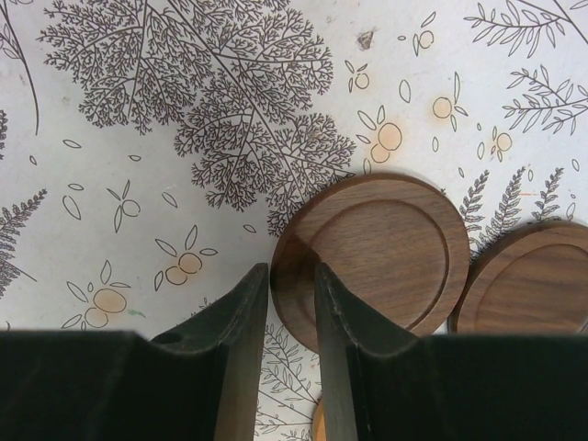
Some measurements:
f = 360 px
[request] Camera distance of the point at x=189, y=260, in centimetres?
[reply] 15 centimetres.
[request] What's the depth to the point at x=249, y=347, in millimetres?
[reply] Around 91 millimetres.
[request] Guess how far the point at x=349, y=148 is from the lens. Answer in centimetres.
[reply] 14 centimetres or so.
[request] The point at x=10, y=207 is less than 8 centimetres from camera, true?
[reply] No.
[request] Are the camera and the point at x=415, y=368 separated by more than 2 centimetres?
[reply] Yes.
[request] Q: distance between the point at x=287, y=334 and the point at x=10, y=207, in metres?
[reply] Looks like 0.12 metres.
